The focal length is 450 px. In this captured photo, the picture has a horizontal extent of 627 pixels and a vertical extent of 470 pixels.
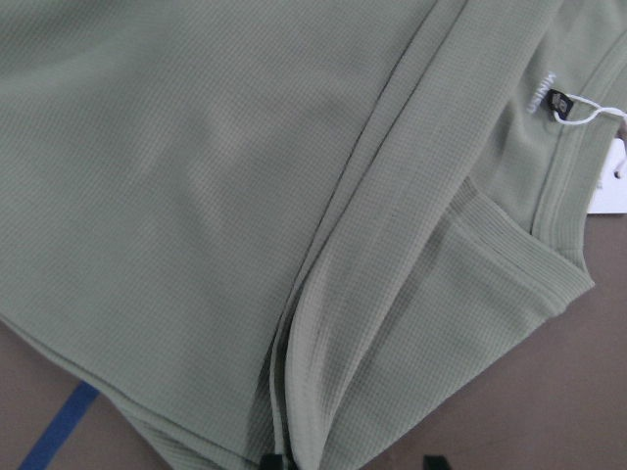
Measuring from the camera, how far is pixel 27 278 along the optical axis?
20.0 centimetres

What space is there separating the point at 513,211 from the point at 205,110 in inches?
6.28

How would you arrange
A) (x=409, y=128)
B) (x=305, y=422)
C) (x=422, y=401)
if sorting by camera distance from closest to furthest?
(x=305, y=422) → (x=422, y=401) → (x=409, y=128)

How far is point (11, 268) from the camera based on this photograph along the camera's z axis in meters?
0.200

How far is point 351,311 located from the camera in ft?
0.675

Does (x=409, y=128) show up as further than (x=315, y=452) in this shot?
Yes

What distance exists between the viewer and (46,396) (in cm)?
19.5

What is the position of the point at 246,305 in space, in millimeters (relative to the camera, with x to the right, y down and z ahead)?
(-31, 33, 205)

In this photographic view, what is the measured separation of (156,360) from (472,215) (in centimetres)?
16.1

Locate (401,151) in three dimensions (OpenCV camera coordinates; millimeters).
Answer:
(42, -40, 221)

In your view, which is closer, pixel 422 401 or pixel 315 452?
pixel 315 452

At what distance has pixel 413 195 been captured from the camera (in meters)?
0.218

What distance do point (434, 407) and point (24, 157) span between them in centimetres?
22.2

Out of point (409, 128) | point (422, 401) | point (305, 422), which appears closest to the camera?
point (305, 422)

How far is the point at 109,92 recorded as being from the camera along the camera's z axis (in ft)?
0.723

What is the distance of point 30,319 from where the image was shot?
0.196 m

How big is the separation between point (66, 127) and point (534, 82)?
237 millimetres

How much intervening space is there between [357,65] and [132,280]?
0.153 metres

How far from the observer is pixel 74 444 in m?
0.193

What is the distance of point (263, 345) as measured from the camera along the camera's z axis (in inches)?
7.96

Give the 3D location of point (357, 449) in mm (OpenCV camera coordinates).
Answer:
(18, 94, 196)

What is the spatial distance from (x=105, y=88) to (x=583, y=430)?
27.9 centimetres

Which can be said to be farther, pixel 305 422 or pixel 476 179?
pixel 476 179
